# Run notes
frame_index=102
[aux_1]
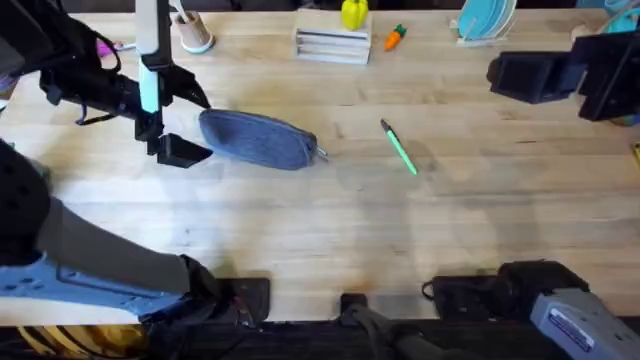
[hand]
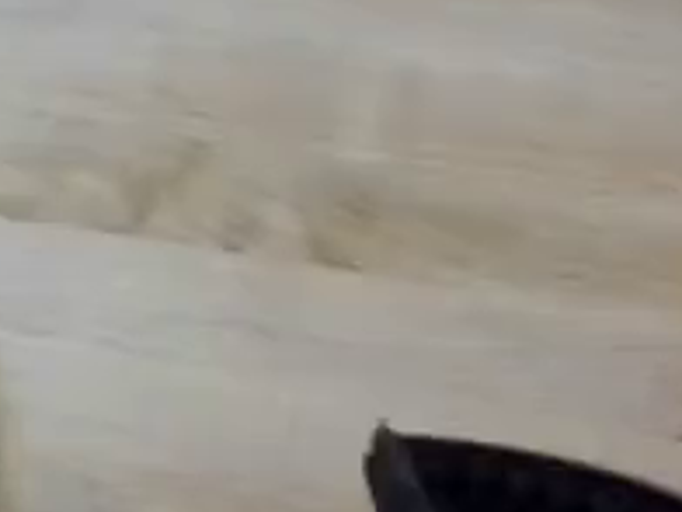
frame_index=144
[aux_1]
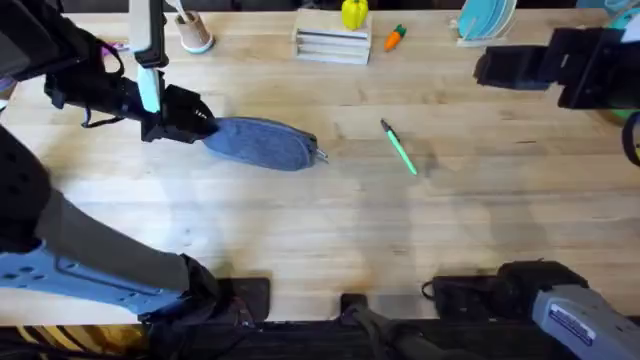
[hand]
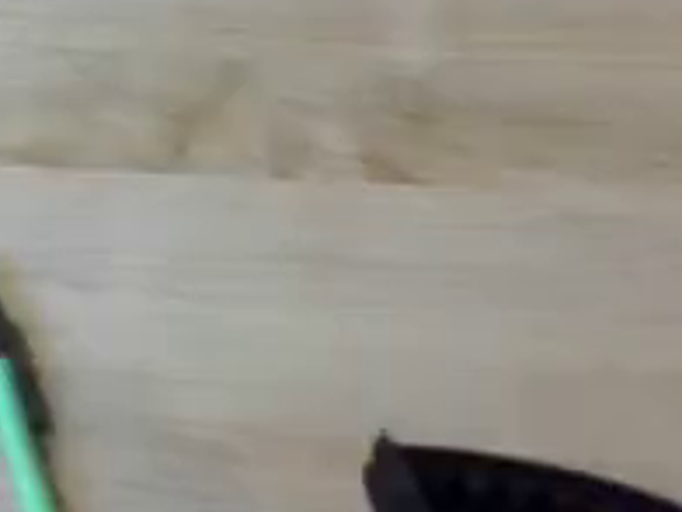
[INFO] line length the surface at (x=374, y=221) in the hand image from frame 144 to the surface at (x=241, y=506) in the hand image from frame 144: 0.110 m.
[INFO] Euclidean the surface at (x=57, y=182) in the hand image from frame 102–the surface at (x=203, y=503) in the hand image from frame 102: 0.141 m.
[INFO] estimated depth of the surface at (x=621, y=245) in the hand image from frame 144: 0.453 m.
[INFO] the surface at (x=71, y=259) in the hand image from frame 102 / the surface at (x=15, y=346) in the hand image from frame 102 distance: 0.041 m.
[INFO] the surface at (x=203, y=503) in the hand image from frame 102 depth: 0.458 m.
